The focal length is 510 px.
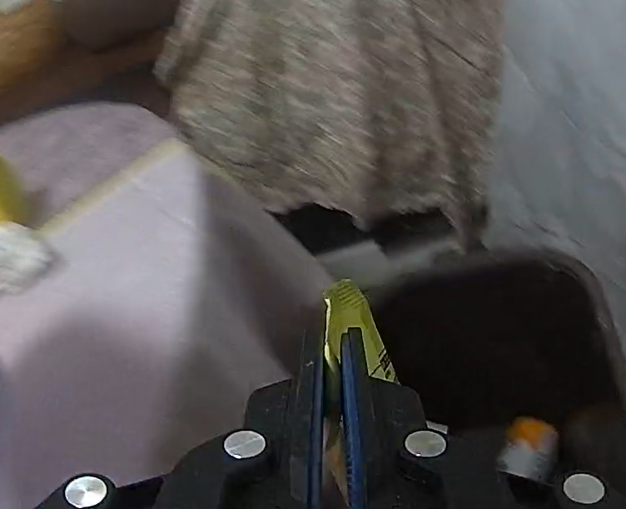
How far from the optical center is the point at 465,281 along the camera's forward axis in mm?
436

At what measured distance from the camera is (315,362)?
11.1cm

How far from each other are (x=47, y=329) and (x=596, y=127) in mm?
482

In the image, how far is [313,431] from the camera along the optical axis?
89 mm

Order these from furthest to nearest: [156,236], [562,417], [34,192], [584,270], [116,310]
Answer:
[562,417], [34,192], [584,270], [156,236], [116,310]

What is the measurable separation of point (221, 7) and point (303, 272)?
1.549 ft

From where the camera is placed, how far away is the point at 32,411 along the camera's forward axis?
232 mm

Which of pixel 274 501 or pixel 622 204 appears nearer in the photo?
pixel 274 501

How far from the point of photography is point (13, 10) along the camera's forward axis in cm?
73.5

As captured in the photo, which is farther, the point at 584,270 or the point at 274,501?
the point at 584,270

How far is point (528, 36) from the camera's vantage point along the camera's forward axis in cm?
48.9

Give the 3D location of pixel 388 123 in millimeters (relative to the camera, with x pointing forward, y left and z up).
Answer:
(832, -126, 218)

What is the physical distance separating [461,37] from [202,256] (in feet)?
2.167

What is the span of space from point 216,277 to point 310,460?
218 mm

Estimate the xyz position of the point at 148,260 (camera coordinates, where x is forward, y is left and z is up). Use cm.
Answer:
(29.6, 9.8, -0.4)

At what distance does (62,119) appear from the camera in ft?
1.789

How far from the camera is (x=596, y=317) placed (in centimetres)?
34.5

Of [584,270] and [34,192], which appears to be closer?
[584,270]

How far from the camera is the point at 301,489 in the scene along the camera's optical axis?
0.248ft

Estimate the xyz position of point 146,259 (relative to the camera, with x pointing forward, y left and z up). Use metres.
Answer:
(0.296, 0.099, -0.004)

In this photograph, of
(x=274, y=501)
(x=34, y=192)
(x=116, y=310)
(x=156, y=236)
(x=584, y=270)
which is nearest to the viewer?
(x=274, y=501)

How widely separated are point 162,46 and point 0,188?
0.476 m

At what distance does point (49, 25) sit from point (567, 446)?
1033 millimetres
